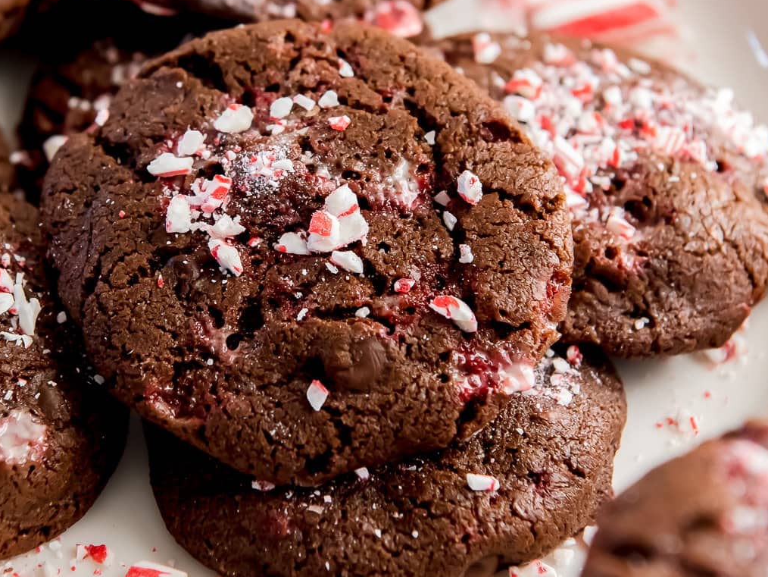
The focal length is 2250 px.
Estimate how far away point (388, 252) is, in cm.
30.8
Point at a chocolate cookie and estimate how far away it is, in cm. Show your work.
Pixel: (310, 246)
Edge pixels: (43, 206), (568, 285)
Size in pixels = √((568 - 43)² + (285 - 206)²) = 531 px
Actual size ≈ 7.3 cm
Distance from the camera = focal length · actual size / size in pixels = 2250 · 7.3 / 531 = 30.9 cm
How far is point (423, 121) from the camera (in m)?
0.321
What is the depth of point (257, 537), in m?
0.304
